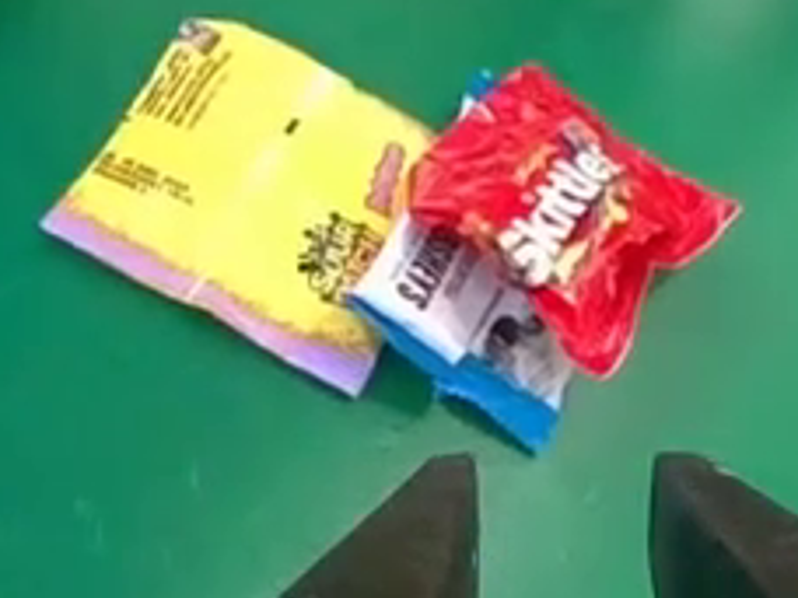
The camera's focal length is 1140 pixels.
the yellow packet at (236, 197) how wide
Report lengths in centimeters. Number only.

7

